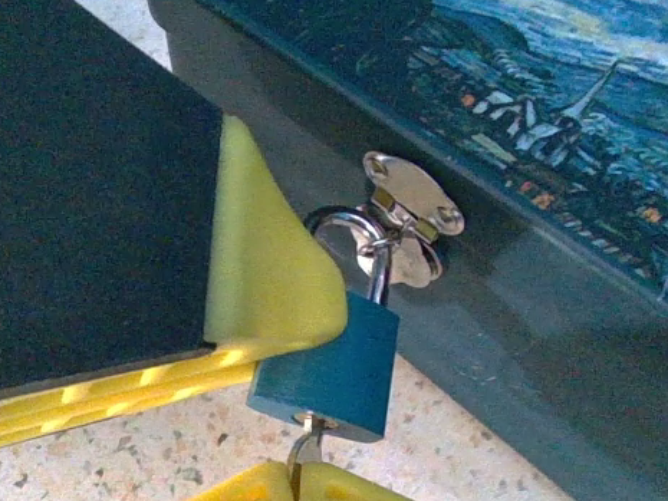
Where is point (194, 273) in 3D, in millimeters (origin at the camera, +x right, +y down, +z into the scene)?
(-17, 3, 68)

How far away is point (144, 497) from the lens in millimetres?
137

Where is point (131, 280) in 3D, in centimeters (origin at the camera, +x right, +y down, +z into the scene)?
(-2.3, 0.3, 6.2)

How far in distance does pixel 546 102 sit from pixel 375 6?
42 mm

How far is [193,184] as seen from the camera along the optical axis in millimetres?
74

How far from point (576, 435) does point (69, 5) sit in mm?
125

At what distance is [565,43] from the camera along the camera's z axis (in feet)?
0.400

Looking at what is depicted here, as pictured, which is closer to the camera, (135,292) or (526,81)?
(135,292)

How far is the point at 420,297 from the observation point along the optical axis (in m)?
0.134

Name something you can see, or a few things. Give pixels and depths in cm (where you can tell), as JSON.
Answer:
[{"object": "blue painted tin", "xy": [576, 108], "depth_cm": 11.2}, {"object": "padlock", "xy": [335, 363], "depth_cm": 9.6}, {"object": "hasp", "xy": [411, 208], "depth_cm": 11.3}, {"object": "thin grey key", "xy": [305, 441]}]

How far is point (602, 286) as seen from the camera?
9.5 centimetres

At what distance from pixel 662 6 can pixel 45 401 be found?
0.469ft

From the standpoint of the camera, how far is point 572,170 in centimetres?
10.4

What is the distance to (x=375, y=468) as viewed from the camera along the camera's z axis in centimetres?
14.5

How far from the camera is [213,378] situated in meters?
0.090

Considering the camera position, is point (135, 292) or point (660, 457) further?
point (660, 457)

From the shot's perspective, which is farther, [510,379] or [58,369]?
[510,379]

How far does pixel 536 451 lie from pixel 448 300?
0.048 meters
